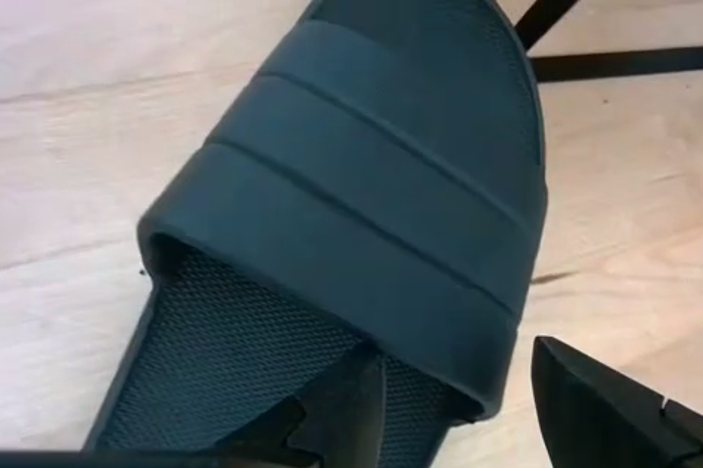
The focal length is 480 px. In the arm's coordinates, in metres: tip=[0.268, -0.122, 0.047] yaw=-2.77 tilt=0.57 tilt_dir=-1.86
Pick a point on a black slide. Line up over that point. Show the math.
Black slide: at (341, 228)
Going straight down, the gripper lands at: (443, 353)
Offset right in the image ≈ -0.025 m
Offset up in the image ≈ 0.028 m
Image right, in the arm's axes = (cos(yaw), sin(yaw)) = (cos(-2.77), sin(-2.77)) = (-0.932, -0.363)
Image up, in the arm's axes = (-sin(yaw), cos(yaw)) = (0.363, -0.932)
Move = offset right × image right + offset up × image up = -0.025 × (-0.932, -0.363) + 0.028 × (0.363, -0.932) = (0.033, -0.017) m
New position = tip + move = (0.268, -0.122) + (0.033, -0.017) = (0.301, -0.139) m
Length of the move = √(0.033² + (-0.017)²) = 0.037 m
Lined up before moving (within 0.02 m)? 0.037 ≥ 0.02, so no
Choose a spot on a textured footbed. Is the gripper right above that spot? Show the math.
Textured footbed: at (237, 346)
Going straight down, the gripper lands at: (443, 353)
Offset right in the image ≈ -0.045 m
Offset up in the image ≈ 0.000 m
Image right, in the arm's axes = (cos(yaw), sin(yaw)) = (cos(-2.77), sin(-2.77)) = (-0.932, -0.363)
Image up, in the arm's axes = (-sin(yaw), cos(yaw)) = (0.363, -0.932)
Move = offset right × image right + offset up × image up = -0.045 × (-0.932, -0.363) + 0.000 × (0.363, -0.932) = (0.042, 0.016) m
New position = tip + move = (0.268, -0.122) + (0.042, 0.016) = (0.310, -0.106) m
Length of the move = √(0.042² + 0.016²) = 0.045 m
Lined up (within 0.02 m)? 0.045 ≥ 0.02, so no
